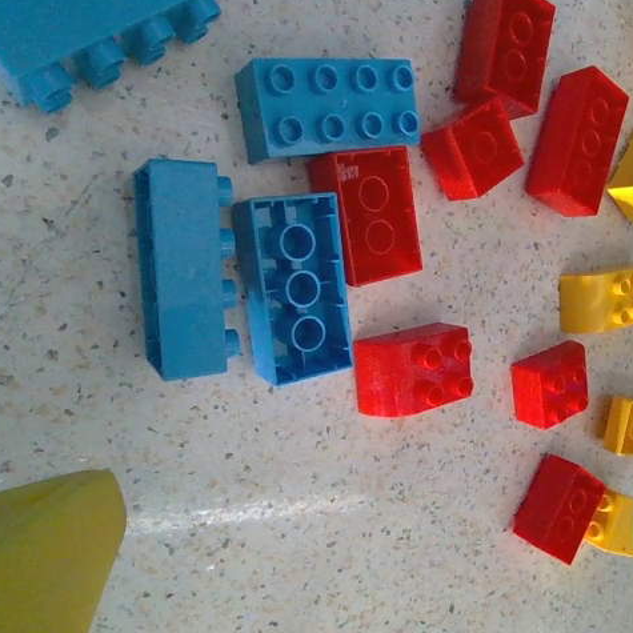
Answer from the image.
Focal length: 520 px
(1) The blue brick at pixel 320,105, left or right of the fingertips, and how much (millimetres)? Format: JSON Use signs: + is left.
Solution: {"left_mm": 20}
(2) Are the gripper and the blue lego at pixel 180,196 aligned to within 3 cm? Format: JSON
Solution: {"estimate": false}
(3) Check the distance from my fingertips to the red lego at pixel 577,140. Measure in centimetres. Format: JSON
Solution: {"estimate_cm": 21.3}
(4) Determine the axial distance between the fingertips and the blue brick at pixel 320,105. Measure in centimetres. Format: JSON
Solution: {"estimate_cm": 12.4}
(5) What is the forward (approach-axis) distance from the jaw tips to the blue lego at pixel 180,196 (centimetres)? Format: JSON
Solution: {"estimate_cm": 7.8}
